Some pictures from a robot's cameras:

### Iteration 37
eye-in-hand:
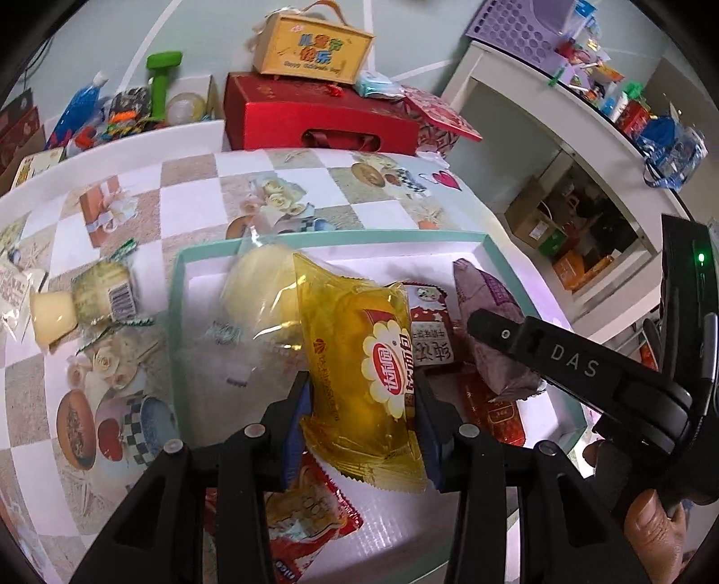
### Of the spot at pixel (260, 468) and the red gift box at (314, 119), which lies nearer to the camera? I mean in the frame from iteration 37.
the spot at pixel (260, 468)

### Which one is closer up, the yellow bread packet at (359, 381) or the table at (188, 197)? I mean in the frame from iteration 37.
the yellow bread packet


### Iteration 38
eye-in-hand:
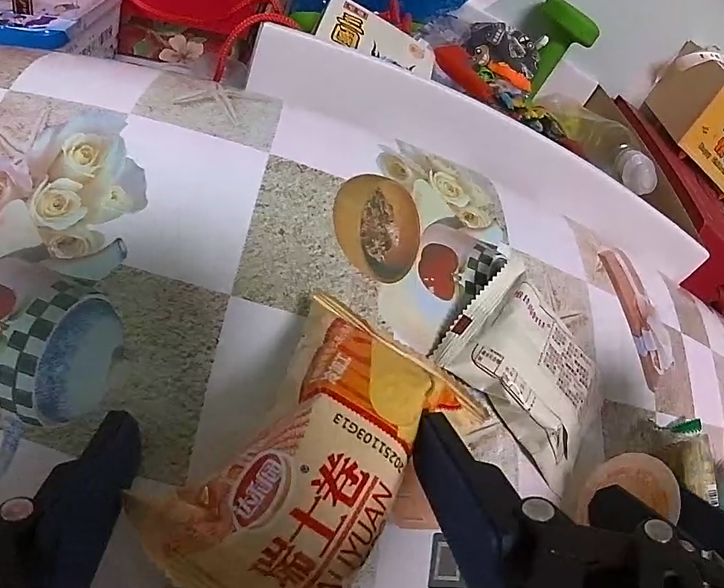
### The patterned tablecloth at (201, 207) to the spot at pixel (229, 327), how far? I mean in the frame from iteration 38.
about 4.8 cm

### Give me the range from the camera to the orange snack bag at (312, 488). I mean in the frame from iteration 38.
about 9.1 cm

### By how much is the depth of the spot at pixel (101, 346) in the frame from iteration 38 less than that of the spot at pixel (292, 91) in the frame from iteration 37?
22.0 cm

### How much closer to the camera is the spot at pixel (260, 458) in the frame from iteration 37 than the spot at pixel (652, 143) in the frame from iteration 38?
39.3 cm

